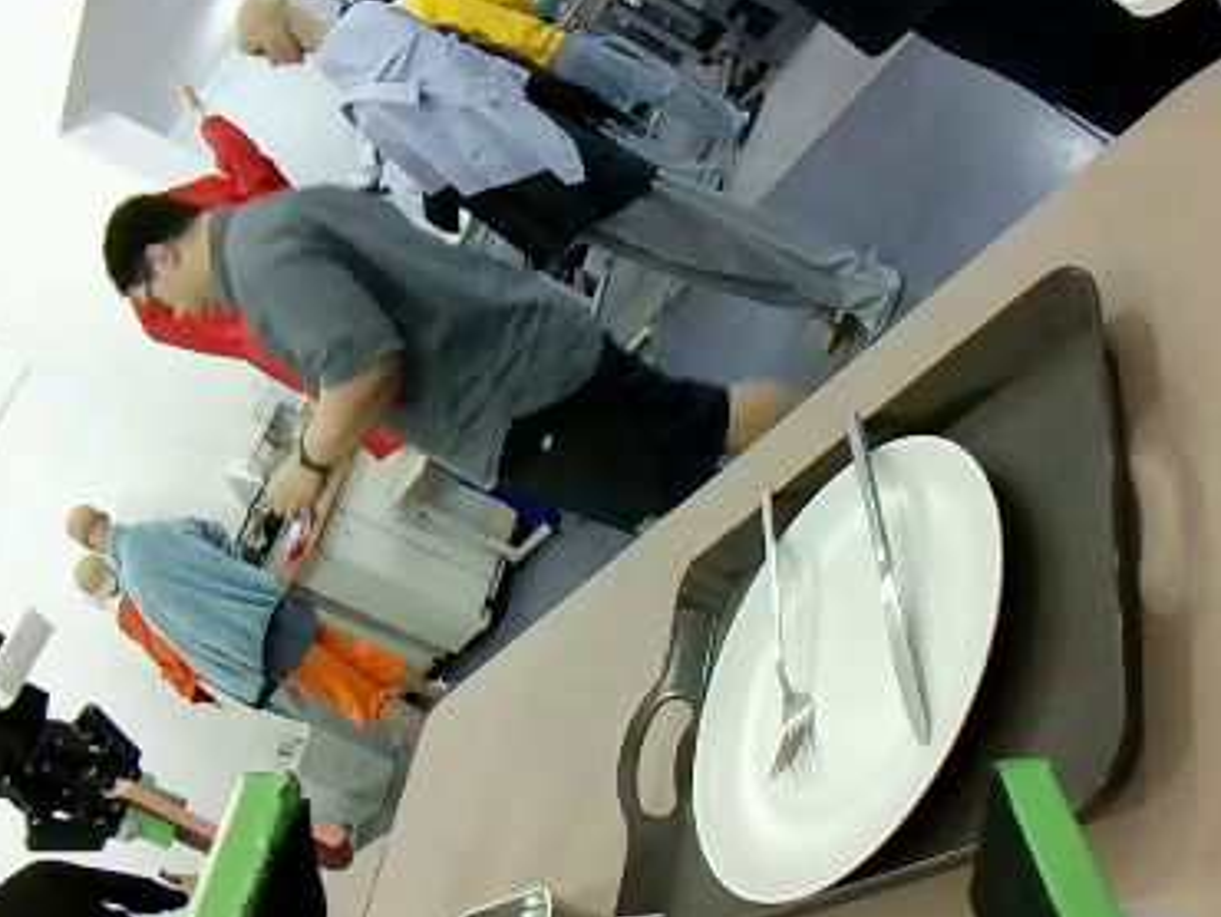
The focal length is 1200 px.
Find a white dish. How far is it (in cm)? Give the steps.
Pixel: (783, 836)
Opposite edges: (738, 892), (959, 449)
Span in pixels = sqrt((959 - 738)**2 + (892 - 449)**2) = 495 px
Real span ~ 25.2 cm
Depth = focal length * real span / span in pixels = 1200 * 25.2 / 495 = 61.1 cm
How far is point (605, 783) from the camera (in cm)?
85.9
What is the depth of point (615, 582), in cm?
104.3
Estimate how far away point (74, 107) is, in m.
4.008
